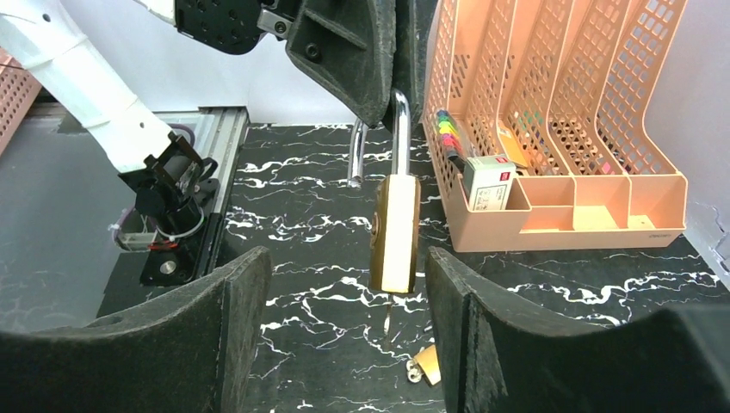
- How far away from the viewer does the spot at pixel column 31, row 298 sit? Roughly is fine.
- About 19 in.
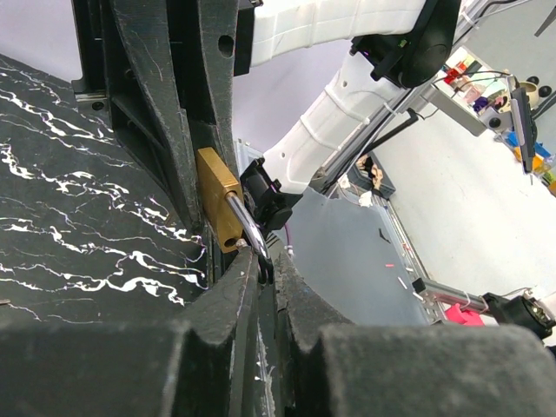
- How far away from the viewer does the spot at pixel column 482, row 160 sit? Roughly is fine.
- About 101 in.
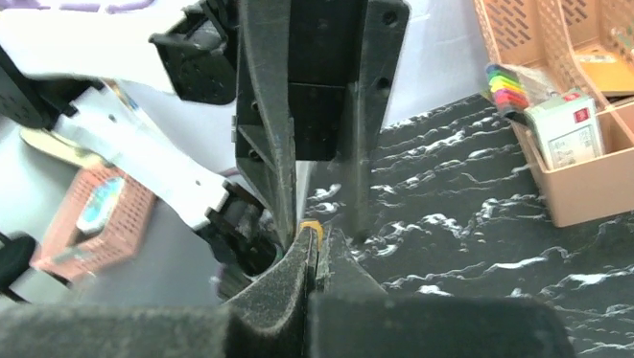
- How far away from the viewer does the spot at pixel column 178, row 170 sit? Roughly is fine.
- About 20 in.
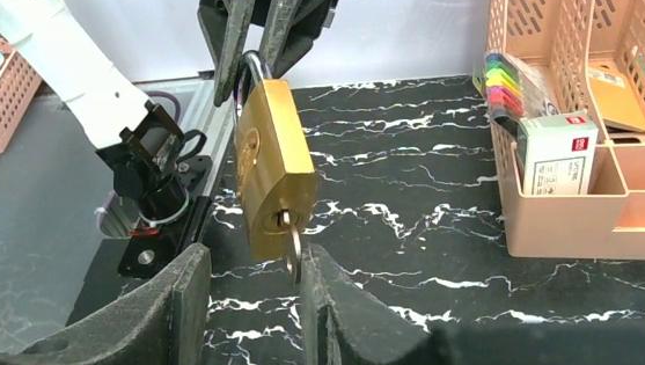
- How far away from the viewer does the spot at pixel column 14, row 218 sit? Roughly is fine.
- About 27 in.
